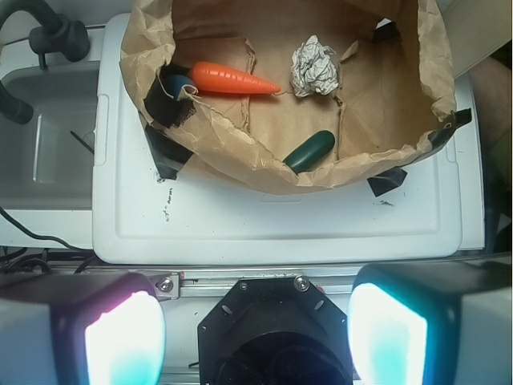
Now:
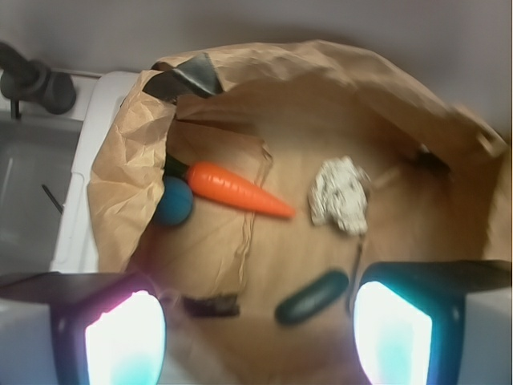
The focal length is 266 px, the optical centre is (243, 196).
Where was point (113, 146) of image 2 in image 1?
[136, 20]
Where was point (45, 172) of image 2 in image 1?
[71, 120]
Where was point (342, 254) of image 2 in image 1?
[326, 122]
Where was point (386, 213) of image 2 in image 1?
[357, 83]
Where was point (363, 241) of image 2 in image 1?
[341, 107]
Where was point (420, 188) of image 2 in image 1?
[381, 58]
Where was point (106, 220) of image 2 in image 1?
[139, 62]
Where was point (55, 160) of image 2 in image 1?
[78, 108]
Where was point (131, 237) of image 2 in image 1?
[158, 65]
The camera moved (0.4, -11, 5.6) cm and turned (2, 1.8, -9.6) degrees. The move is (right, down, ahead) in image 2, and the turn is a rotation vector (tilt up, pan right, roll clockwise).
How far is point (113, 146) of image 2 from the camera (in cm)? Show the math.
Same point in image 1: (136, 20)
Lens distortion: too large to triangulate
Depth by eye ≈ 13.4 cm
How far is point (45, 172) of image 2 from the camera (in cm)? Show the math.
Same point in image 1: (71, 120)
Lens distortion: too large to triangulate
Depth by eye ≈ 31.8 cm
